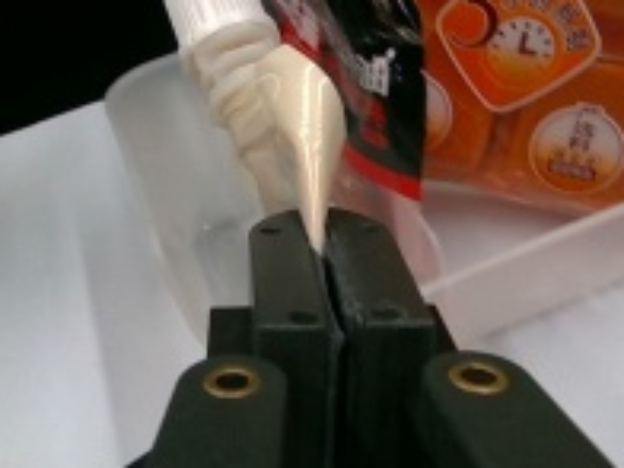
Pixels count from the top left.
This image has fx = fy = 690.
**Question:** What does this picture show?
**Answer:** A dark gripper is holding the narrow end of a cream-coloured object over a translucent container, with colourful packets behind it.

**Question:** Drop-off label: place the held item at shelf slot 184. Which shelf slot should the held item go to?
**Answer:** It should go to shelf slot 184.

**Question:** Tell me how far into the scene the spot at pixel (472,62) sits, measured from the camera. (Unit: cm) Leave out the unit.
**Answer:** 28.0

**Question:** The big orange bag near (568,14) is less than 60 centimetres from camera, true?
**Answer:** Yep.

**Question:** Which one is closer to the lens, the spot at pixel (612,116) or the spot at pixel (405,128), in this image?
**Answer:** spot at pixel (405,128)

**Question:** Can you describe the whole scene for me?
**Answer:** A black two-jawed gripper reaches in from the bottom and pinches the thin tip of a shiny cream-coloured object with a ridged white part behind it. Beyond it are a translucent container, a black and red packet and orange packaging with a clock picture. They sit on a white surface, with a dark area at the top left.

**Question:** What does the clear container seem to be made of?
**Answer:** Translucent plastic

